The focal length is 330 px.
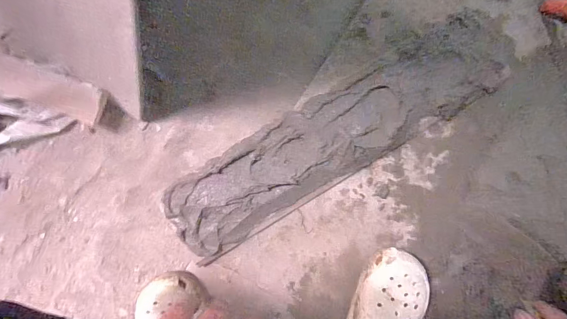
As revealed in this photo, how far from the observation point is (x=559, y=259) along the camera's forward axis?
0.509m

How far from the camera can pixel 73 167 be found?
0.538 meters

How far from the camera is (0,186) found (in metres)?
0.530

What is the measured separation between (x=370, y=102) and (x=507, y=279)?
35.6 cm

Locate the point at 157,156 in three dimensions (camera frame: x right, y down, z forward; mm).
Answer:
(-205, -4, 544)

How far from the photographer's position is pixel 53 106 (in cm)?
49.8

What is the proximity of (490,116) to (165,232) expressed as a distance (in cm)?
56.0

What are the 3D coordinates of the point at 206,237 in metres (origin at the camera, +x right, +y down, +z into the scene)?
(-0.120, 0.120, 0.519)

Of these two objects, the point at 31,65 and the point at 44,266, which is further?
the point at 44,266

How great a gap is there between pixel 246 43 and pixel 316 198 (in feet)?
0.894

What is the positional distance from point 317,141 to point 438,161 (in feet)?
0.691

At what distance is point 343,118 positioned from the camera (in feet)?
1.681

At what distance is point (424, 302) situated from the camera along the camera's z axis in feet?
1.716

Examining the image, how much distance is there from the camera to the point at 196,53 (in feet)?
1.739

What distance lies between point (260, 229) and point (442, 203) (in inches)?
11.94

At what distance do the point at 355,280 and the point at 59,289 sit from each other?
48.2 cm

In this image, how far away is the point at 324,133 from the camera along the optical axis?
0.511 meters

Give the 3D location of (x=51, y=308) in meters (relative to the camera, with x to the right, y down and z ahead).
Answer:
(-0.375, 0.240, 0.540)

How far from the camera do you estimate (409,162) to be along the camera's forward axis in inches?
21.63
